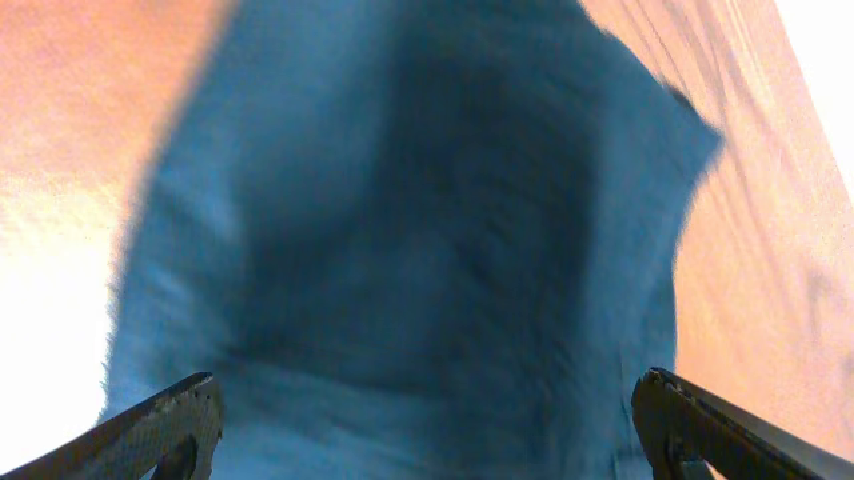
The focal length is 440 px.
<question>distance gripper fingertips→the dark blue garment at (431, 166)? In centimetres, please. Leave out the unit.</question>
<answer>13.8</answer>
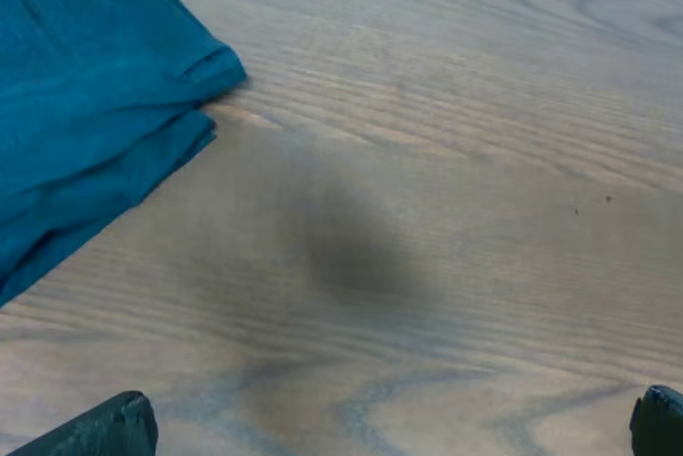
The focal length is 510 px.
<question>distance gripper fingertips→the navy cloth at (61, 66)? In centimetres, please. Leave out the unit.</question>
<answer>39.3</answer>
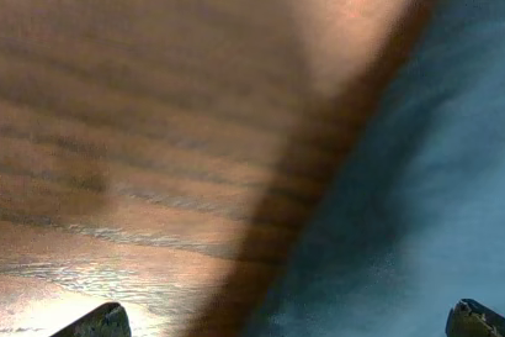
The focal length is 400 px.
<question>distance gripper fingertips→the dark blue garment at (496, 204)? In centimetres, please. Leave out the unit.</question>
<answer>10.6</answer>
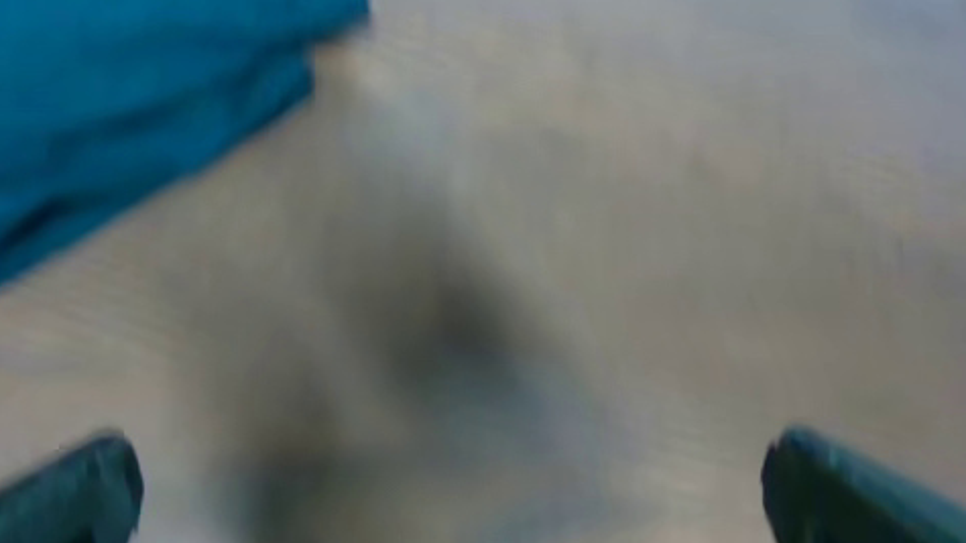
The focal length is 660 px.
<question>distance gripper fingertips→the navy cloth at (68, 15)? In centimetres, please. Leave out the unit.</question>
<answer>29.2</answer>
